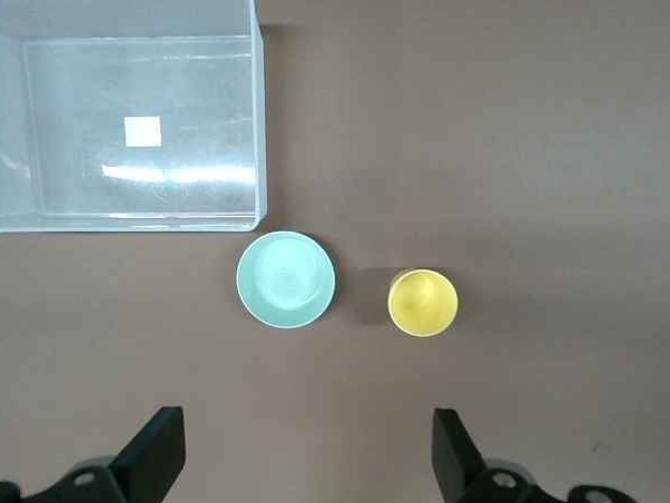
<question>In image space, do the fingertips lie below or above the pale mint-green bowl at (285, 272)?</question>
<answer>below</answer>
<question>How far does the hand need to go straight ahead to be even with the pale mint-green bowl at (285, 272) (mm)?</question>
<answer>401 mm</answer>
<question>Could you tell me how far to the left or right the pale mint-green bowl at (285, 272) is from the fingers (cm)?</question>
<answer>5.5 cm to the left</answer>
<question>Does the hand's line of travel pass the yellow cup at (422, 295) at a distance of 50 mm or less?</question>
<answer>no</answer>
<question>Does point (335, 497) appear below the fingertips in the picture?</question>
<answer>yes</answer>
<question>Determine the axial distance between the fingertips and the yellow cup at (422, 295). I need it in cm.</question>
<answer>38.7 cm</answer>
